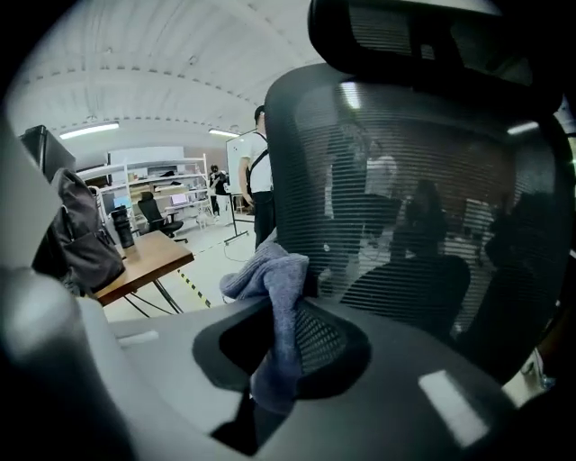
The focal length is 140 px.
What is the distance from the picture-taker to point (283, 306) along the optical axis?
8.6 centimetres

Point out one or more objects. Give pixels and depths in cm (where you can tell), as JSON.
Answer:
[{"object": "cloth", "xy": [275, 296], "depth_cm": 8.8}, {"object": "headrest", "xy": [406, 35]}]
